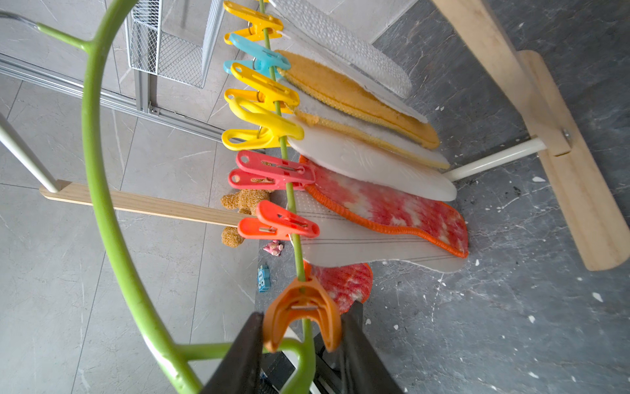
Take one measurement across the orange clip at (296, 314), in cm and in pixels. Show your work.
Real size ~ 3.0 cm
Edge pixels: (264, 315), (339, 314)
Size in pixels = sqrt((339 - 264)**2 + (315 - 314)**2) = 75 px
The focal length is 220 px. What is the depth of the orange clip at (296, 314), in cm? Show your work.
Distance from the camera = focal length * real size / size in pixels = 220 * 3.0 / 75 = 8.8 cm
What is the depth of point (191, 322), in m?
0.682
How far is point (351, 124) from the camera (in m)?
0.186
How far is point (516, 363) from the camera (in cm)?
22.6
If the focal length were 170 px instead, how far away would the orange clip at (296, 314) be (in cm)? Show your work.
Distance from the camera = focal length * real size / size in pixels = 170 * 3.0 / 75 = 6.8 cm
